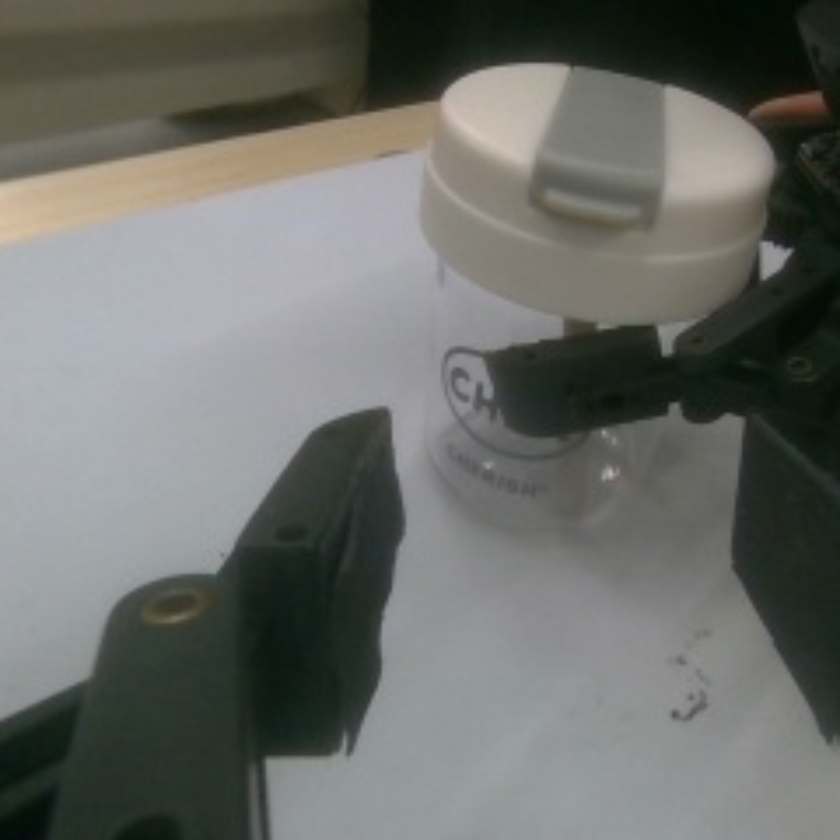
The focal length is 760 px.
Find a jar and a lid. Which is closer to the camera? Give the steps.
Jar: at (519, 474), depth ~ 21.5 cm
Lid: at (600, 173), depth ~ 14.8 cm
Depths: 14.8 < 21.5
Closer to the camera: lid
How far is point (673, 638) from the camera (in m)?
0.211
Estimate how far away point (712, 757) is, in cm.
18.7
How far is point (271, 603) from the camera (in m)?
0.073
